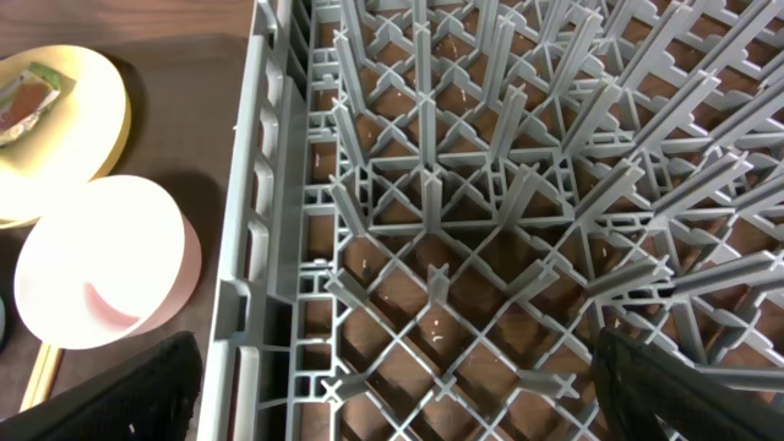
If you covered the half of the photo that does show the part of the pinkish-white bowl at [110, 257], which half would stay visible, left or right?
right
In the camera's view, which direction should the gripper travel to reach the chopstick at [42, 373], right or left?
left
